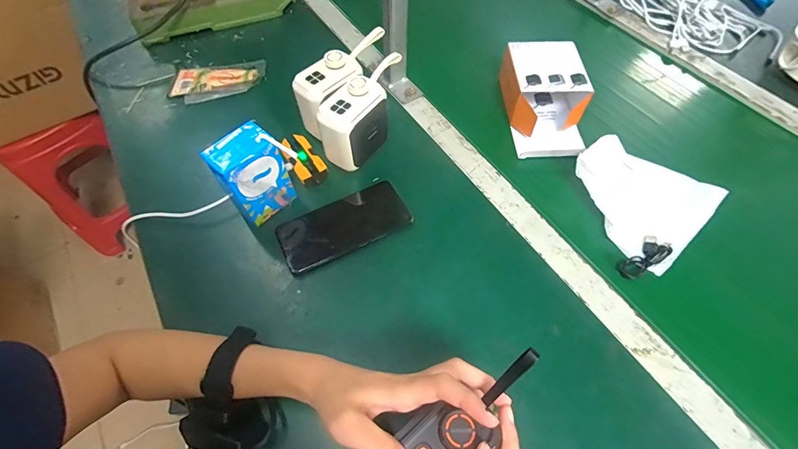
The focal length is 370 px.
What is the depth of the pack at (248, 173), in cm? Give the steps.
Opposite edges: (231, 131), (285, 206)
True size ≈ 10.6 cm
Size in the image = sqrt((285 - 231)^2 + (206 - 131)^2) = 92 px
Distance from the camera = focal length * true size / size in the image = 370 * 10.6 / 92 = 42.6 cm
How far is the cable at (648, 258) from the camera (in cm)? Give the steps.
Opposite edges: (627, 279), (665, 242)
True size ≈ 6.1 cm
Size in the image = sqrt((665 - 627)^2 + (279 - 242)^2) = 53 px
Distance from the camera = focal length * true size / size in the image = 370 * 6.1 / 53 = 42.6 cm
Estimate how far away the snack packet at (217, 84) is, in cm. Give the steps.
Opposite edges: (171, 88), (263, 77)
True size ≈ 14.9 cm
Size in the image = sqrt((263 - 171)^2 + (88 - 77)^2) = 93 px
Distance from the camera = focal length * true size / size in the image = 370 * 14.9 / 93 = 59.3 cm
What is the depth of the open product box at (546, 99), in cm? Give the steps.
Opposite edges: (546, 41), (546, 157)
True size ≈ 16.2 cm
Size in the image = 157 - 41 = 116 px
Distance from the camera = focal length * true size / size in the image = 370 * 16.2 / 116 = 51.7 cm
